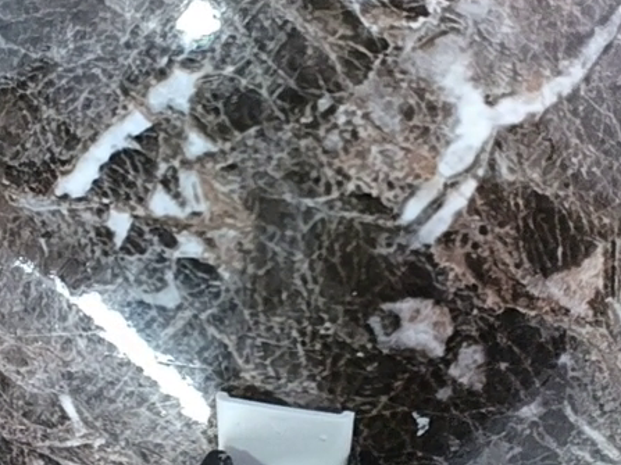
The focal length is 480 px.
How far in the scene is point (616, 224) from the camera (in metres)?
0.09

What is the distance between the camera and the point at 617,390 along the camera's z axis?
0.09 meters

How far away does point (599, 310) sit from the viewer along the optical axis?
0.294 feet

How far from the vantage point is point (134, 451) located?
0.10m

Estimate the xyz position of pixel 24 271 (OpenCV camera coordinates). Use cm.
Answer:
(-6.5, 0.9, 9.5)

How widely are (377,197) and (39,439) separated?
0.10m

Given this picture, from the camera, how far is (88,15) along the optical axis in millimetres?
86

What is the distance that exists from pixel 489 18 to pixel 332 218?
0.05 metres

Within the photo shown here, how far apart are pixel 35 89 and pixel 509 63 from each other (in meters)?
0.10

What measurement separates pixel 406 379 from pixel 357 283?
23 millimetres

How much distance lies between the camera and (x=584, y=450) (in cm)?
9.4

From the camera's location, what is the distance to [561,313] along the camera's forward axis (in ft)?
0.30

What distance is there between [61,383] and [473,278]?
0.10m

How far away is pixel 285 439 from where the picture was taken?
0.09m

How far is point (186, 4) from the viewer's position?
8.5 centimetres

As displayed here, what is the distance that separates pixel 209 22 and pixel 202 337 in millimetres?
63

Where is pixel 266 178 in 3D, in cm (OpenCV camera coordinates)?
(-0.8, -1.0, 8.9)

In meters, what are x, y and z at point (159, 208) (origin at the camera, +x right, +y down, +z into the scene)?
(-0.030, -0.005, 0.091)
